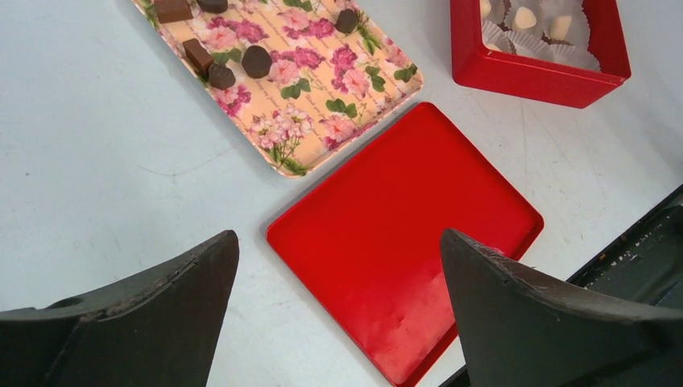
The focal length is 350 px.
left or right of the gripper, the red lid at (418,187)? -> right
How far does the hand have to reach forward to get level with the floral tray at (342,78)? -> 27.9 cm
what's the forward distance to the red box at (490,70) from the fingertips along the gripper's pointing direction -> 28.7 cm
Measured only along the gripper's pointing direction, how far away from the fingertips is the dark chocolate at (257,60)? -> 26.0 cm
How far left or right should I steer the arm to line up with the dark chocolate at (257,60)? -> 8.8 cm left
